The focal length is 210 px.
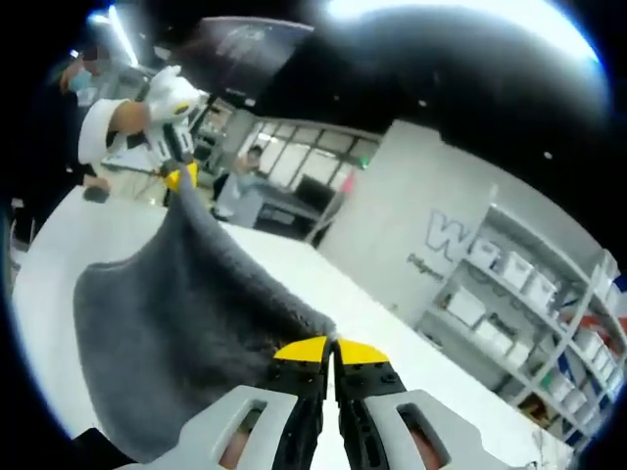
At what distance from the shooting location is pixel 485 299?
182.9cm

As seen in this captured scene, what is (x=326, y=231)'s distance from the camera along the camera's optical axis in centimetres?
300.8

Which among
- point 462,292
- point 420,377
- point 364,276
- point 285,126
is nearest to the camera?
point 420,377

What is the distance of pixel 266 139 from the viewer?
5376 millimetres

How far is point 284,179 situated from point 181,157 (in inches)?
186.80

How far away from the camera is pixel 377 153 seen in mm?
2715

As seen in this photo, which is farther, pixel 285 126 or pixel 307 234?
pixel 285 126

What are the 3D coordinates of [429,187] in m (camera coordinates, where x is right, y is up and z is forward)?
(1.317, 0.723, 2.376)

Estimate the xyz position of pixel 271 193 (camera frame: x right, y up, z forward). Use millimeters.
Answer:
(-671, 619, 2441)

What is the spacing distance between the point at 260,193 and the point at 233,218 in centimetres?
51.9

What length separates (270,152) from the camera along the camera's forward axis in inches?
204.50

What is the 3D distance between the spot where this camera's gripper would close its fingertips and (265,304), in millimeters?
60

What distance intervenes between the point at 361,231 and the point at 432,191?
3.597ft

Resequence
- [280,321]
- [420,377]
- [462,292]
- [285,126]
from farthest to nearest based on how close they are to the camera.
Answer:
[285,126] > [462,292] > [420,377] > [280,321]

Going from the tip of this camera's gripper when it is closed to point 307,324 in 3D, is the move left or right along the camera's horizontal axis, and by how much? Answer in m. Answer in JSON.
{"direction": "left", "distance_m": 0.024}

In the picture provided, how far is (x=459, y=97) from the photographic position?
144.3 cm

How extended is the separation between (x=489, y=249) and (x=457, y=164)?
4.228ft

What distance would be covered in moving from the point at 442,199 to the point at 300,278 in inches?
91.56

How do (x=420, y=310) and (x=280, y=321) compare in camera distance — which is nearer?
(x=280, y=321)

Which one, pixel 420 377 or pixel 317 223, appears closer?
pixel 420 377

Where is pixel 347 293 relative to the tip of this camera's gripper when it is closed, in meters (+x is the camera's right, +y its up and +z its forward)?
(0.070, -0.140, 0.681)

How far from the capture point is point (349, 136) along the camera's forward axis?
3914 millimetres

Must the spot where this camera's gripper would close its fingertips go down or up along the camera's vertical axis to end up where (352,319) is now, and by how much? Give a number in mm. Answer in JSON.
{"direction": "down", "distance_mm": 184}

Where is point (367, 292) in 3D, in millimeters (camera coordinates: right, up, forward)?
(543, -639, 2671)

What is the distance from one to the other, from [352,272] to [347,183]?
3.961 feet

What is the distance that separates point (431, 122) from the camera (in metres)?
2.236

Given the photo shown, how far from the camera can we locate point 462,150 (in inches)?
85.21
